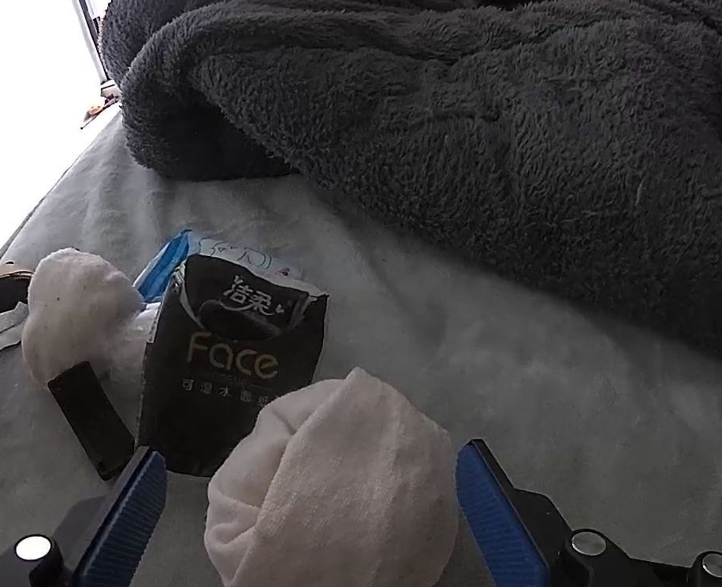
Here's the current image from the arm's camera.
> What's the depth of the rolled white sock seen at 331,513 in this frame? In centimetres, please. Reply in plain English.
The range from the camera to the rolled white sock seen at 331,513 is 10.6 cm.
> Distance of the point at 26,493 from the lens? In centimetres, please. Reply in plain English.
The point at 26,493 sits 14.6 cm from the camera.
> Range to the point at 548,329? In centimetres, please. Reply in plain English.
The range from the camera to the point at 548,329 is 20.7 cm.
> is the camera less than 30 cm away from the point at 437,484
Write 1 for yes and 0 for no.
1
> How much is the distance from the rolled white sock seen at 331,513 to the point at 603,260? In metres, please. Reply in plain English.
The distance separating the rolled white sock seen at 331,513 and the point at 603,260 is roughly 0.156 m.
